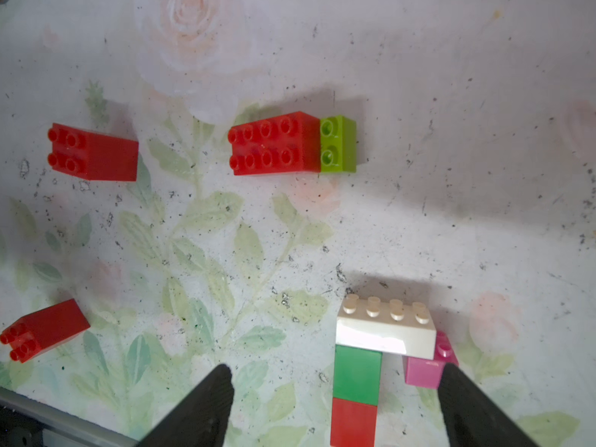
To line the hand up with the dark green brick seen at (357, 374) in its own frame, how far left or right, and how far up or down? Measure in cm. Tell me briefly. It's 1.4 cm to the right and 7.2 cm down.
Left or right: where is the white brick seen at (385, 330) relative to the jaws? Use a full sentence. To bring the tool in line with the white brick seen at (385, 330), nudge it right.
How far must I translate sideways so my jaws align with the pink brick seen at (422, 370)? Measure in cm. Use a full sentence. Measured sideways from the fingers, the position of the pink brick seen at (422, 370) is 5.6 cm to the right.
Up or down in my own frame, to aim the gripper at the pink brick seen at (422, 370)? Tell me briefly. Shift down.
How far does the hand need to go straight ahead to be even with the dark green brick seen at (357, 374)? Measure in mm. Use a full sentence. The fingertips would draw even with the dark green brick seen at (357, 374) after a forward move of 52 mm.
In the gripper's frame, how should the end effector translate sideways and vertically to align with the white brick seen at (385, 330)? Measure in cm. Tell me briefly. Shift 3.1 cm to the right and 4.0 cm down.
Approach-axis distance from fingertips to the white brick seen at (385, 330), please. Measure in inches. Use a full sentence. Projected onto the approach axis, the distance from the fingertips to the white brick seen at (385, 330) comes to 2.3 in.
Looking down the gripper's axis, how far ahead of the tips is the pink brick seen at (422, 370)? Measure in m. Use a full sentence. Moving straight along its axis, the tool tip reaches the level of the pink brick seen at (422, 370) after 0.047 m.
